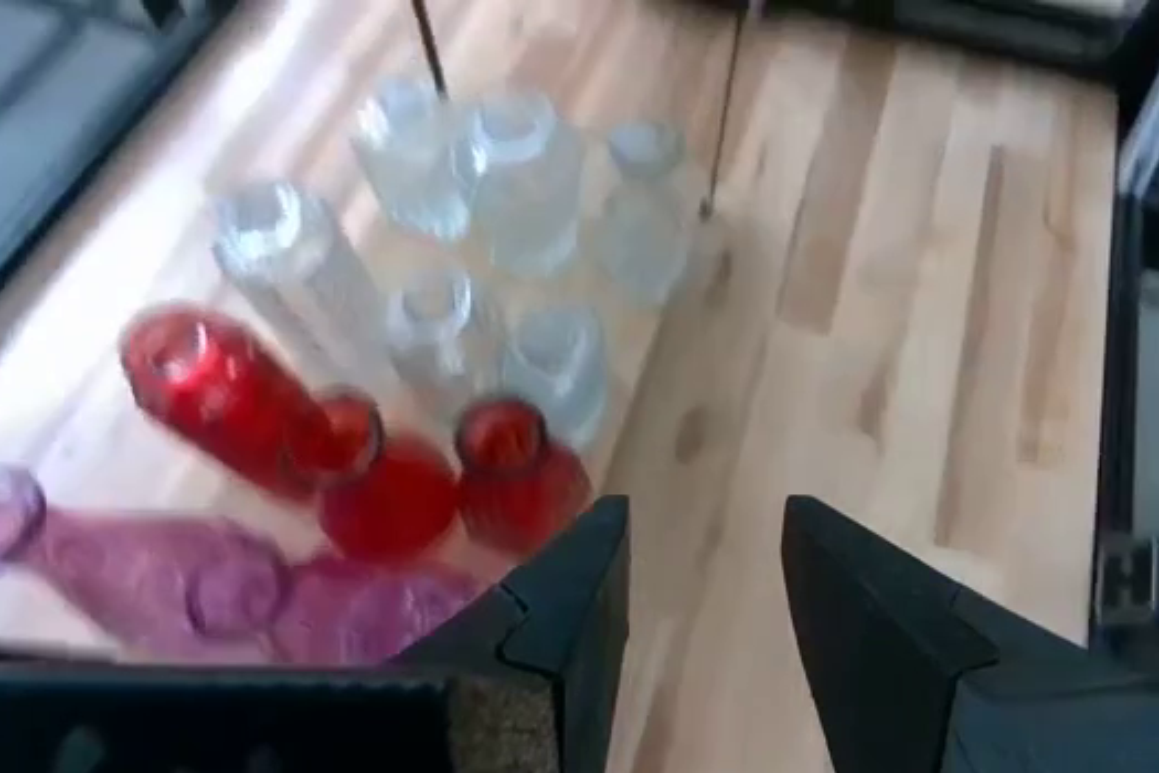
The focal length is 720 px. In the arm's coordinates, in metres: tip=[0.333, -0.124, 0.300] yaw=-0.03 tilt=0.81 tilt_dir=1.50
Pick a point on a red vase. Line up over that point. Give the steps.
Red vase: at (217, 389)
Spot straight below the gripper: (652, 693)
Offset right in the image ≈ -0.178 m
Offset up in the image ≈ 0.100 m
Image right, in the arm's axes = (cos(yaw), sin(yaw)) = (cos(-0.03), sin(-0.03)) = (1.000, -0.030)
Image up, in the arm's axes = (-sin(yaw), cos(yaw)) = (0.030, 1.000)
Move = offset right · image right + offset up · image up = -0.178 · (1.000, -0.030) + 0.100 · (0.030, 1.000) = (-0.175, 0.105) m
Target = tip + move = (0.333, -0.124) + (-0.175, 0.105) = (0.158, -0.019) m
Length of the move = √((-0.175)² + 0.105²) = 0.204 m
Lined up before moving (within 0.02 m)? 0.204 ≥ 0.02, so no
